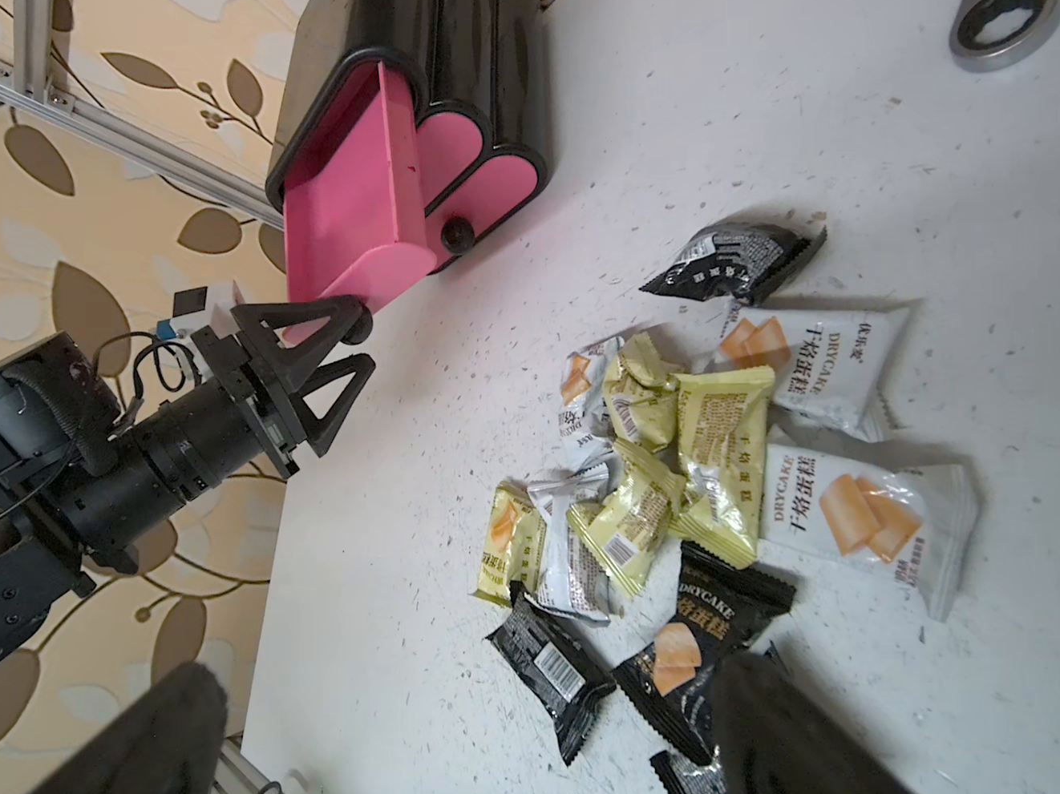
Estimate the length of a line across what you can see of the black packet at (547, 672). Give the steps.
Actual size ~ 3.9 cm
Endpoints: (527, 685), (584, 649)
Size in the image = sqrt((584 - 527)**2 + (685 - 649)**2) = 67 px
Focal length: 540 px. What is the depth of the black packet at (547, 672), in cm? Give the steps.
Depth = focal length * actual size / size in the image = 540 * 3.9 / 67 = 31.4 cm
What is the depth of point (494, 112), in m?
0.41
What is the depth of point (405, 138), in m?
0.37
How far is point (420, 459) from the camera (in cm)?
50.1
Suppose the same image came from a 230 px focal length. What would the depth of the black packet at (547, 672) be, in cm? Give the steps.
Depth = focal length * actual size / size in the image = 230 * 3.9 / 67 = 13.4 cm
